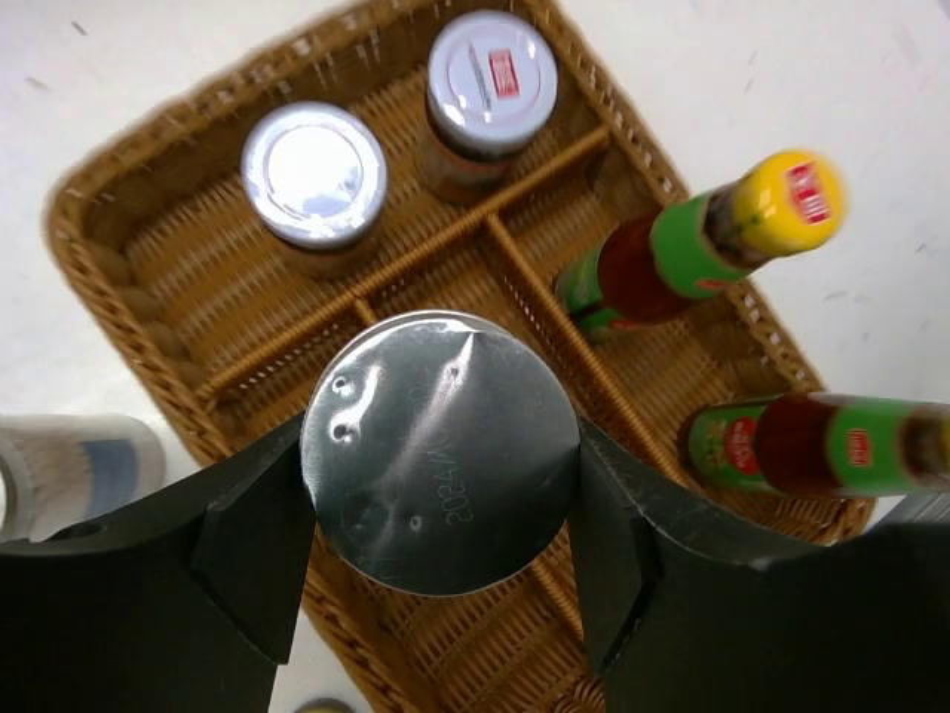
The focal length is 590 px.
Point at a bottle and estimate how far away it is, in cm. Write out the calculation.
Position in the image: (674, 259)
Edges: (682, 204), (723, 288)
Apparent size = √((723 − 682)² + (288 − 204)²) = 93 px
Actual size ≈ 3.6 cm
Depth = focal length × actual size / apparent size = 590 × 3.6 / 93 = 22.8 cm
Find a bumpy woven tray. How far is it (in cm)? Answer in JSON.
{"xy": [229, 334], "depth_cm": 33.2}
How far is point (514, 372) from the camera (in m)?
0.120
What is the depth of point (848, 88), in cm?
42.5
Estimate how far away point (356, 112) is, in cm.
35.4
